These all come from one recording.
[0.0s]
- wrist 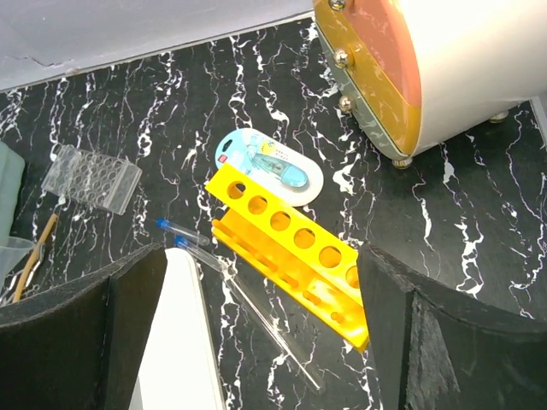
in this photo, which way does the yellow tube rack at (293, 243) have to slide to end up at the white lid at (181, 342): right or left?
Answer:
left
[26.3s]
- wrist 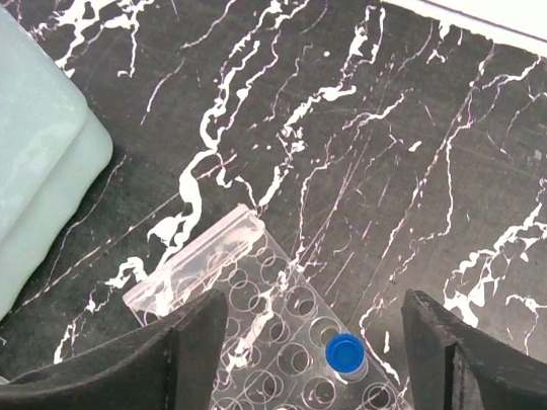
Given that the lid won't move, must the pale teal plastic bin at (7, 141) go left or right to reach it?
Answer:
right
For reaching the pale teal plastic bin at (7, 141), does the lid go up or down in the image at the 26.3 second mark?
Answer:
up
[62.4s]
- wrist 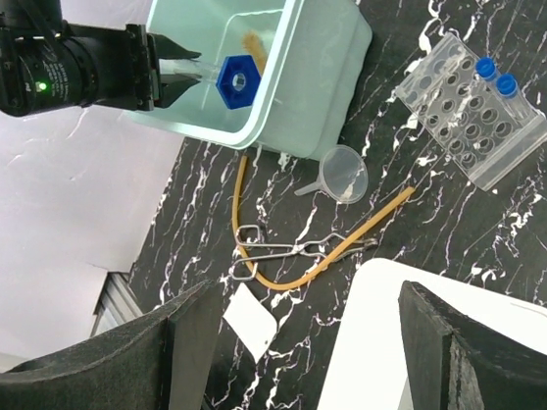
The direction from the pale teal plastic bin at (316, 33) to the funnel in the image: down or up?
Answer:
down
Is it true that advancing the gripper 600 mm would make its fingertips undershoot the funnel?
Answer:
nope
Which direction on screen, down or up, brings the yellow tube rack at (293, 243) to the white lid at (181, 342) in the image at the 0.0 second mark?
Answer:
down
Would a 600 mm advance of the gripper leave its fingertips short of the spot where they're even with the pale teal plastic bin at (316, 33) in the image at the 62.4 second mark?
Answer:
nope
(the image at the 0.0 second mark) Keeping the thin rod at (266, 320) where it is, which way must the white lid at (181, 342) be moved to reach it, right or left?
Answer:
right
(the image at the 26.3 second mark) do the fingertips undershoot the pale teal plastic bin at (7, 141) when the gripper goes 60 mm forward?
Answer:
yep
